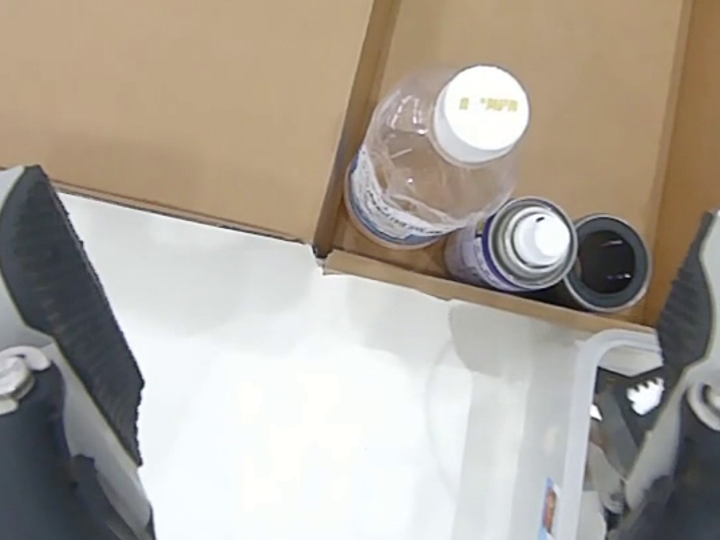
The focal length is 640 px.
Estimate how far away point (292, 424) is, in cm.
36.6
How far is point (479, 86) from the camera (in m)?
0.213
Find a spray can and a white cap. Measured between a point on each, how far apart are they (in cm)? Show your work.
Spray can: at (521, 249), depth ≈ 29.9 cm
White cap: at (479, 107), depth ≈ 21.2 cm
Offset in the image plane ≈ 6.2 cm
Depth offset = 29.9 − 21.2 = 8.7 cm
Distance = √(offset in the image plane² + depth offset²) = √(6.2² + 8.7²) = 10.7 cm
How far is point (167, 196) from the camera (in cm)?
31.9
